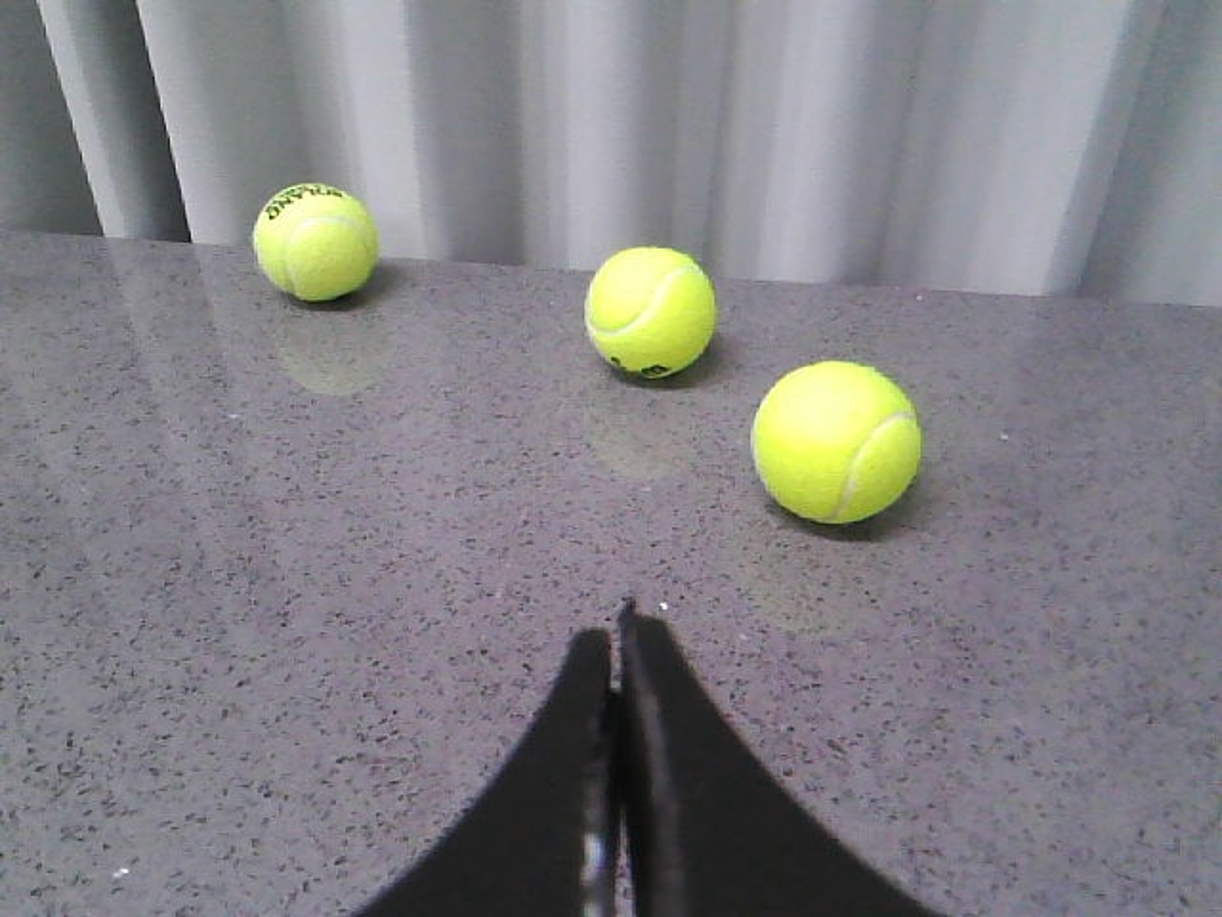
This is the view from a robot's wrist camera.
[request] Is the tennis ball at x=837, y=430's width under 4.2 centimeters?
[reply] No.
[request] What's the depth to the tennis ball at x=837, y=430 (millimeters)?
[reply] 360 millimeters.
